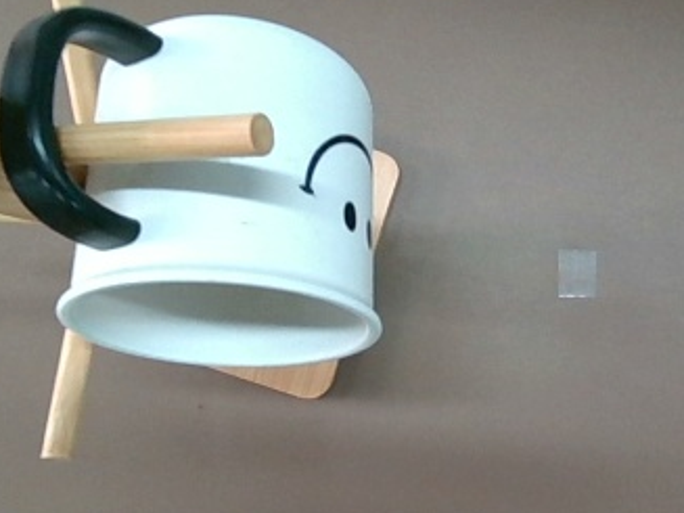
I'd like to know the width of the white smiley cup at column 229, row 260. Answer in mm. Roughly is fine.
~99 mm
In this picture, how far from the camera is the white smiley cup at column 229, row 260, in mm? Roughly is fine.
~213 mm
